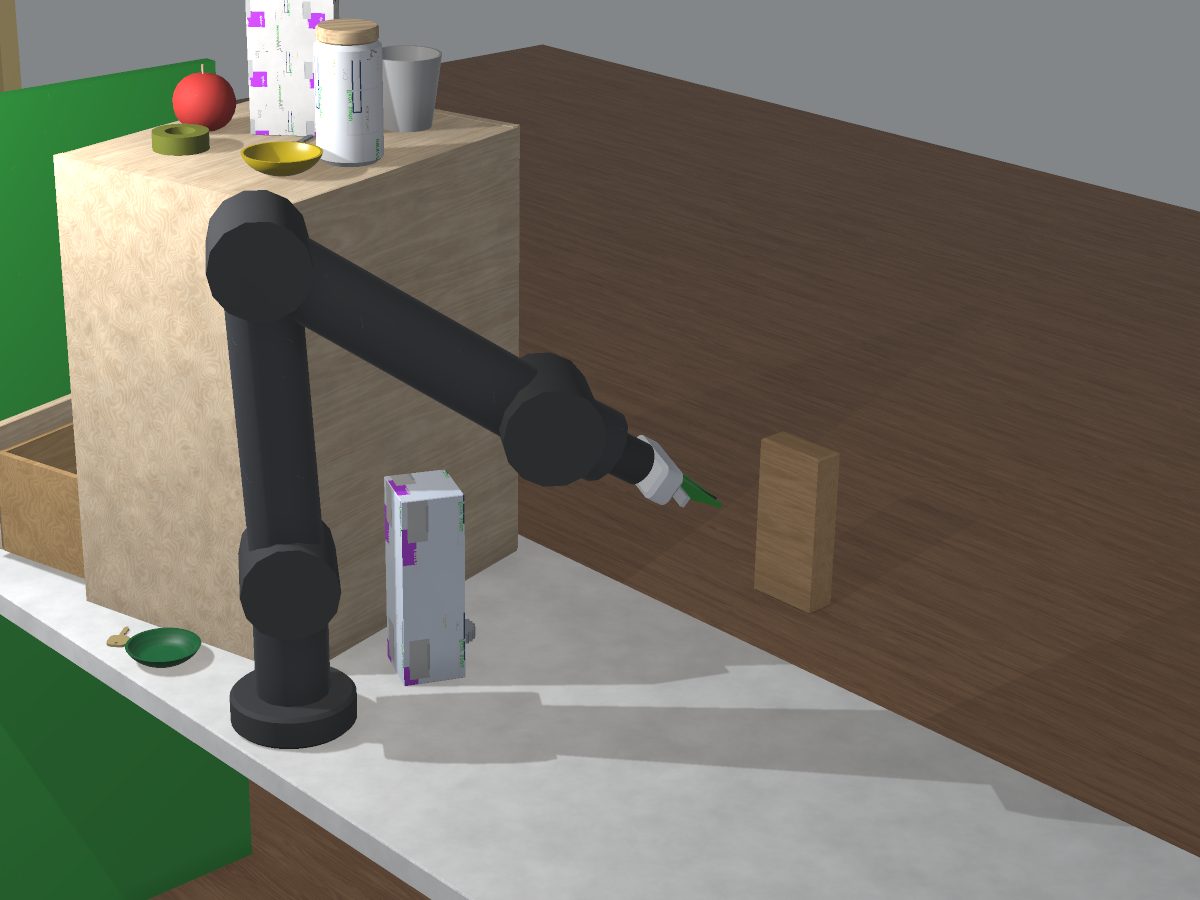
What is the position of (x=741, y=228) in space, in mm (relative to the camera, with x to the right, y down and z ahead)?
(403, -631, 6511)

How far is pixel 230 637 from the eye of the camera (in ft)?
8.01

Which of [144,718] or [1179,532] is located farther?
[1179,532]

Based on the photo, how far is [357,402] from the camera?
2.37 meters

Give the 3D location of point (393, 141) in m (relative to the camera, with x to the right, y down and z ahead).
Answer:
(-0.220, -0.329, 2.440)

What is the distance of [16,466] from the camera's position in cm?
258.6

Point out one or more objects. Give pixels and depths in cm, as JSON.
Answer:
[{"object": "jar", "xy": [349, 92], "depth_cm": 230.6}]

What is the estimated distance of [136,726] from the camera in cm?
322.2

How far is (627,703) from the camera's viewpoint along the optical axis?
2.36 metres

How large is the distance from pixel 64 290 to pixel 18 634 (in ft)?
2.54

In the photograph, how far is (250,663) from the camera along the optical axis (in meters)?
2.43

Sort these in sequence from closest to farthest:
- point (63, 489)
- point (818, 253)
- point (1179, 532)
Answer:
point (63, 489) → point (1179, 532) → point (818, 253)

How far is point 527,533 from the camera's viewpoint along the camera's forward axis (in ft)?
14.91

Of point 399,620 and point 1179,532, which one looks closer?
point 399,620

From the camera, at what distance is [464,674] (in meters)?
2.40

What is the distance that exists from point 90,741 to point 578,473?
1.30 m

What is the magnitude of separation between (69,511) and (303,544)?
18.45 inches

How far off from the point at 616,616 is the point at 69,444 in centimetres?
68.4
